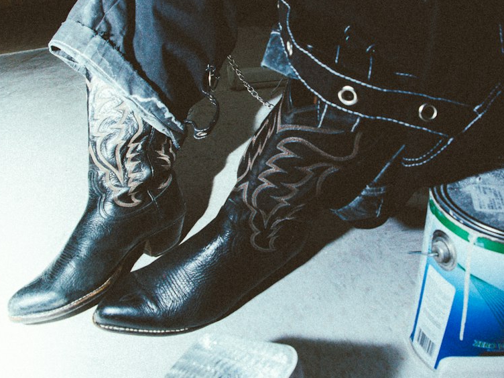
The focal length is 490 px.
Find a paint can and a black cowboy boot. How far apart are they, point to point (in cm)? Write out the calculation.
Paint can: at (496, 261), depth: about 45.3 cm
Black cowboy boot: at (242, 224), depth: about 59.1 cm
Difference in the image plane: about 24.2 cm
Depth difference = 59.1 - 45.3 = 13.8 cm
Distance = sqrt(difference in the image plane^2 + depth difference^2) = sqrt(24.2^2 + 13.8^2) = 27.9 cm
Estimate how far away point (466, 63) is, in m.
0.445
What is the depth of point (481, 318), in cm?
47.7
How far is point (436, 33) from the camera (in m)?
0.431
